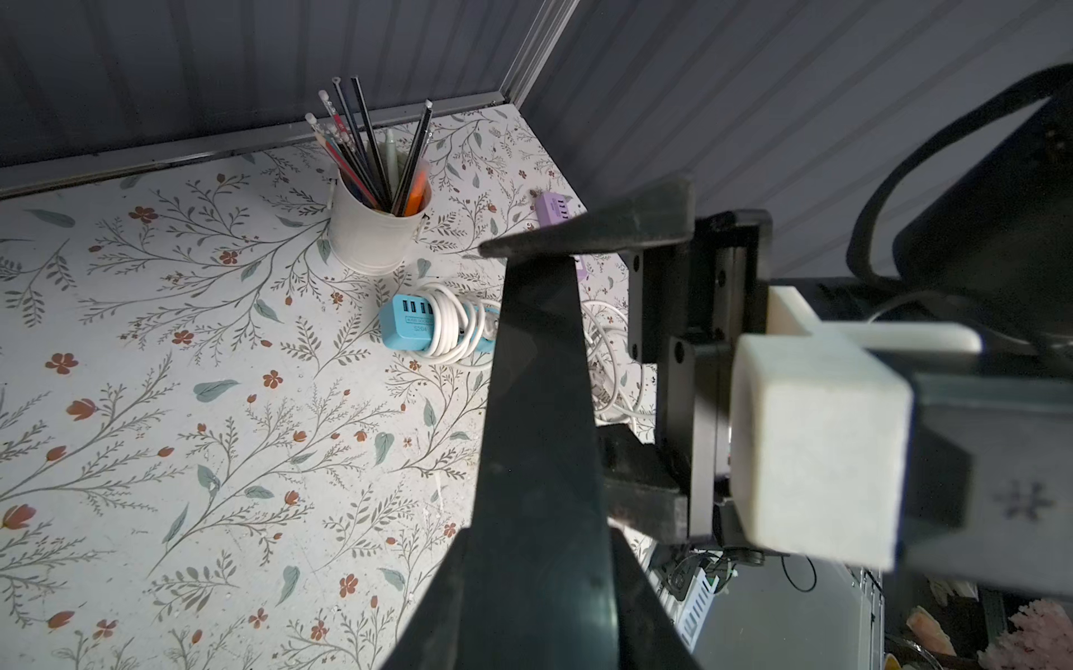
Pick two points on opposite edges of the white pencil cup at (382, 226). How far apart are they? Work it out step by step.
Physical size ≈ 10.5 cm
Endpoints: (327, 229), (419, 225)
Size in pixels = sqrt((419 - 327)^2 + (229 - 225)^2) = 92 px
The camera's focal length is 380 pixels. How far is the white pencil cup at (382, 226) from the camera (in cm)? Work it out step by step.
Distance from the camera = focal length * physical size / size in pixels = 380 * 10.5 / 92 = 43.4 cm
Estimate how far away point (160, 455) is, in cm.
31.6
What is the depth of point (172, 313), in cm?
35.2
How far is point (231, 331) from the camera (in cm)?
37.1
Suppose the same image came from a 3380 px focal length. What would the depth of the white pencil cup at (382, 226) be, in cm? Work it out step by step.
Distance from the camera = focal length * physical size / size in pixels = 3380 * 10.5 / 92 = 385.8 cm
